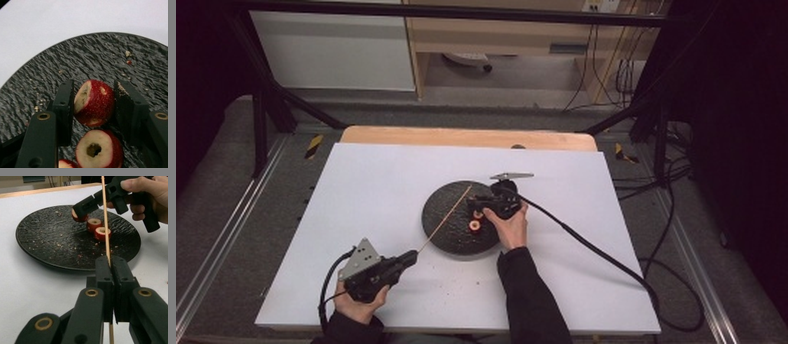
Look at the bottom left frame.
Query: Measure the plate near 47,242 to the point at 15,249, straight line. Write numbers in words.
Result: five centimetres
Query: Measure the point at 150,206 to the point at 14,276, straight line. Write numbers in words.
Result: twenty-four centimetres
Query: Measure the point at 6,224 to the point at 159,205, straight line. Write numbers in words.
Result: twenty-eight centimetres
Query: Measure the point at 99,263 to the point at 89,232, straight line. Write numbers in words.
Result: nineteen centimetres
